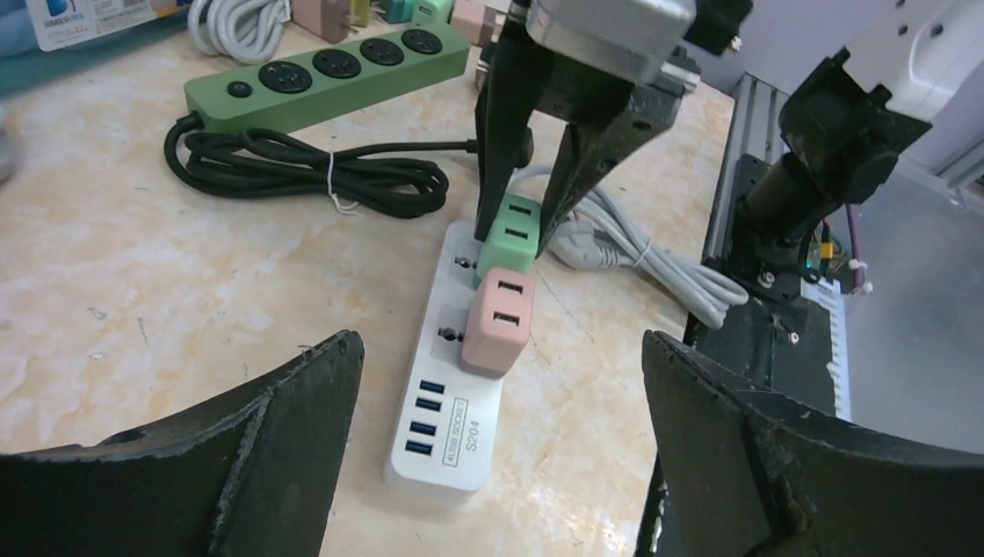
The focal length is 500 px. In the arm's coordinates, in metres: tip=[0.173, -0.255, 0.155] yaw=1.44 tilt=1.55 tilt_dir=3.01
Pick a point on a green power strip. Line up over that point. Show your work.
Green power strip: pixel (338, 76)
Going straight down, the gripper lands at: (445, 466)
Gap right in the image ~ -0.106 m
Gap up in the image ~ 0.281 m
Image right, in the arm's axes = (cos(yaw), sin(yaw)) = (cos(1.44), sin(1.44)) = (0.130, 0.991)
Image up, in the arm's axes = (-sin(yaw), cos(yaw)) = (-0.991, 0.130)
Move = gap right * image right + gap up * image up = -0.106 * (0.130, 0.991) + 0.281 * (-0.991, 0.130) = (-0.292, -0.069) m
Goal = tip + move = (0.173, -0.255) + (-0.292, -0.069) = (-0.119, -0.324) m
Length of the move = sqrt((-0.292)**2 + (-0.069)**2) = 0.300 m
Already lined up (within 0.02 m)? 0.300 >= 0.02, so no
